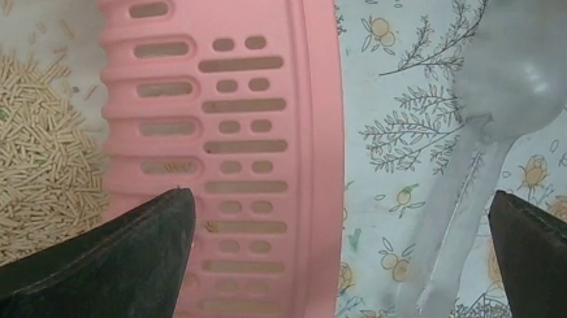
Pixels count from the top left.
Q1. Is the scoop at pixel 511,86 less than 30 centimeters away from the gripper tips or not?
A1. yep

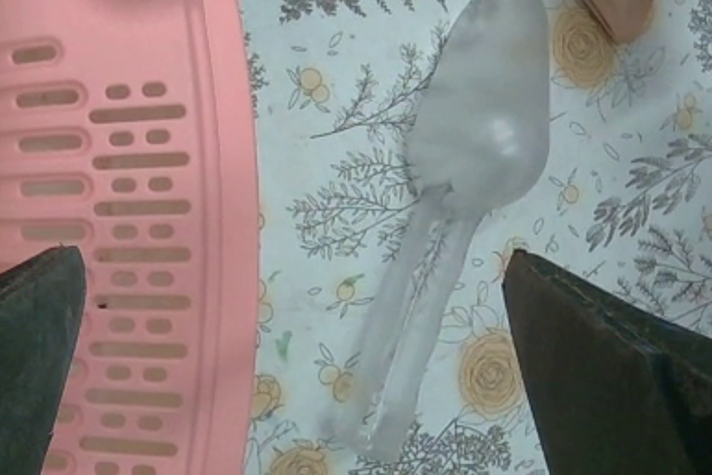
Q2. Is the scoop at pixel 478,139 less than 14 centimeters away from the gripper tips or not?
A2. nope

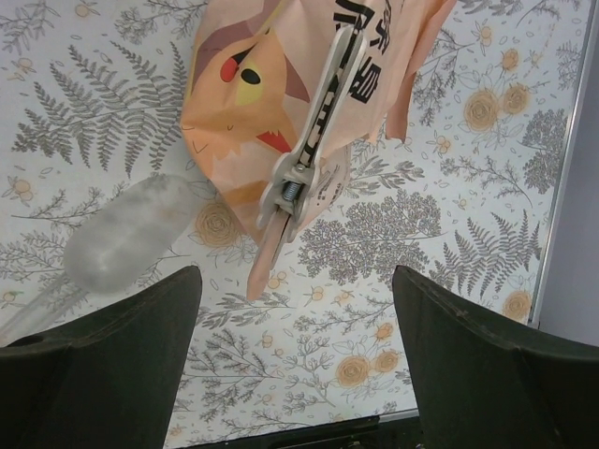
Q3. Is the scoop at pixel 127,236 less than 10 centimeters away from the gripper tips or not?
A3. nope

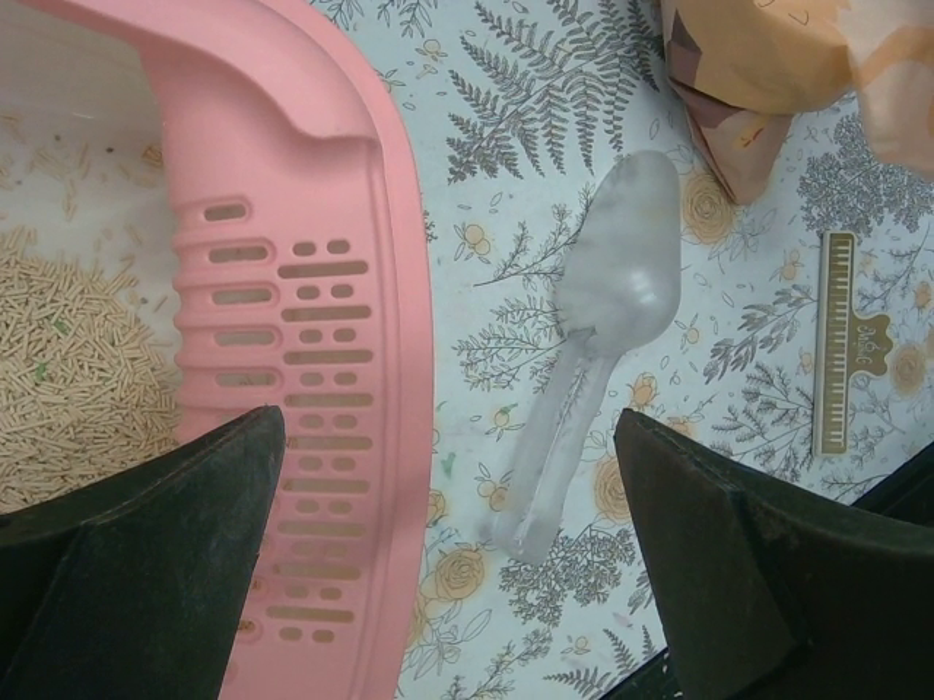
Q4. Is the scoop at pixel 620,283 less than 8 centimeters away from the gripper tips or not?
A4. nope

